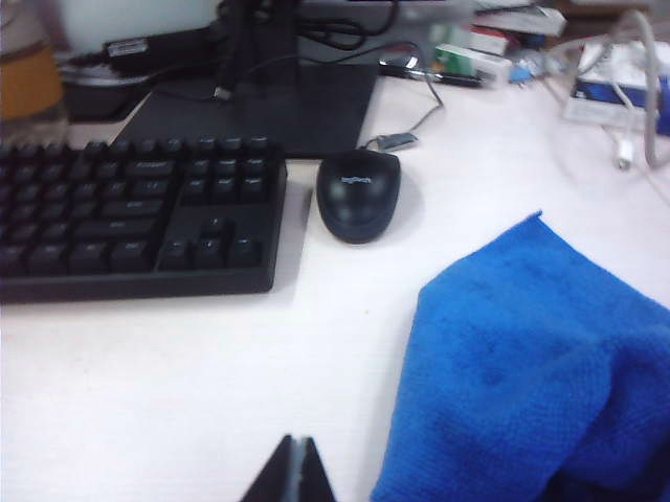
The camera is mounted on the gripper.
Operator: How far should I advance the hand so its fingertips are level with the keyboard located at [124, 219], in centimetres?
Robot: 21.0 cm.
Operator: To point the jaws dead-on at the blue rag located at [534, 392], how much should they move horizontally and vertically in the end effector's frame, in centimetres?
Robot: 7.4 cm to the right, 4.2 cm down.
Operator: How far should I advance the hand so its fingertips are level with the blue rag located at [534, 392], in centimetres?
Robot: 5.6 cm.
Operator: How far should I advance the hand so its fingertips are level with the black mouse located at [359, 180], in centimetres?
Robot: 24.4 cm.
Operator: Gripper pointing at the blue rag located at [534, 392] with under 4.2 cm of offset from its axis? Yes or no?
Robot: No.
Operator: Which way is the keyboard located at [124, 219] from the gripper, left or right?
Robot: Left.
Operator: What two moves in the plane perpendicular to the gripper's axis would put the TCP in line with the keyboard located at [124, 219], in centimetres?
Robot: 13.3 cm to the left, 4.9 cm down.
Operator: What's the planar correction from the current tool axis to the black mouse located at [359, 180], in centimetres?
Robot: 1.8 cm to the right, 3.5 cm down.
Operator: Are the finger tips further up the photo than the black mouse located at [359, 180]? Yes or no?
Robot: No.
